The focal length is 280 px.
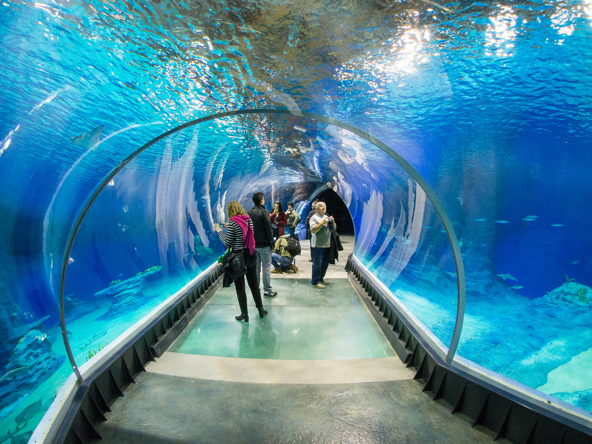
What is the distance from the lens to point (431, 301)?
18.6 ft

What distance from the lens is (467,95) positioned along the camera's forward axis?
297 cm

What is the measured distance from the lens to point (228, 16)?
7.74ft

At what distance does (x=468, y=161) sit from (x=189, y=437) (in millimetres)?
4770

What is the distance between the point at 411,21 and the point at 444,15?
9.6 inches

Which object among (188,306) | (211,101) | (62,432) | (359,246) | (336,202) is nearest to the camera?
(62,432)

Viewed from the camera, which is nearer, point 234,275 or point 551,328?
point 234,275

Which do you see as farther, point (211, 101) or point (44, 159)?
point (211, 101)

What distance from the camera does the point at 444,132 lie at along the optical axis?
3.59 metres

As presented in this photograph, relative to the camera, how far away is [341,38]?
101 inches

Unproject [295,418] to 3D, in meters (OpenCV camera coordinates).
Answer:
(-0.01, 2.00, 2.81)

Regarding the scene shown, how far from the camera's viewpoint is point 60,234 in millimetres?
3357

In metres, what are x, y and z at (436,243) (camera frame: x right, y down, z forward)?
(2.74, 0.41, 5.36)

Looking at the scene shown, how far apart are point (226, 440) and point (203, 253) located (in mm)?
6979

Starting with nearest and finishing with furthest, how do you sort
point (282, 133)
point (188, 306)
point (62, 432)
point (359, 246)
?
point (62, 432)
point (188, 306)
point (282, 133)
point (359, 246)

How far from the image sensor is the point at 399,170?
5410mm

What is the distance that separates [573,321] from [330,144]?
6.76m

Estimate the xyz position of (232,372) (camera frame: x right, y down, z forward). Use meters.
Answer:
(-0.84, 2.00, 3.66)

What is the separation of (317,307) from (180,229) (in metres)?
4.57

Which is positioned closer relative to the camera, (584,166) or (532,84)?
(532,84)

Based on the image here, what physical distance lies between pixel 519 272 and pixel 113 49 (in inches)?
379

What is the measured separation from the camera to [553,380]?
5.61 meters

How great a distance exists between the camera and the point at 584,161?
394cm
